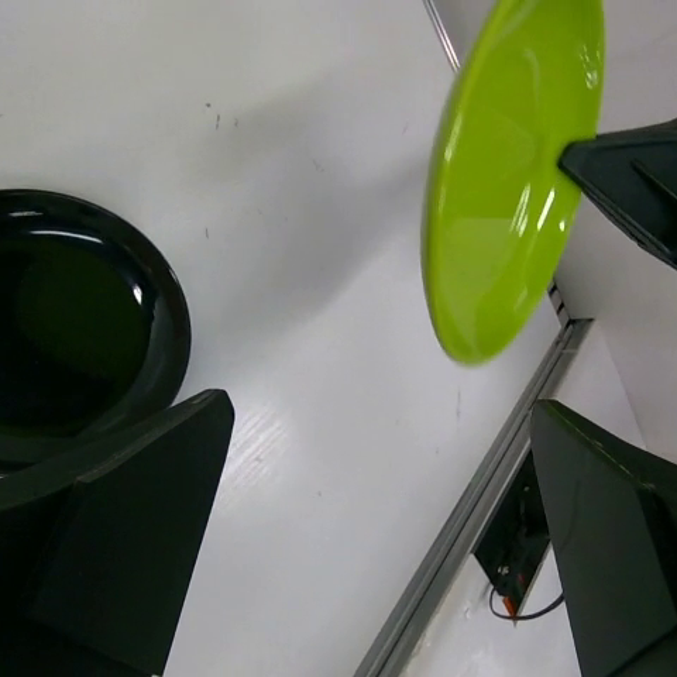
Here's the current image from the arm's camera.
1. If the lime green plate at pixel [502, 203] were shoved to the right across the picture, would it head toward the edge or the middle?
the edge
2. If the black plate at pixel [69, 323] must leave the photo by the nearest side, which way does it travel, right or left?
left
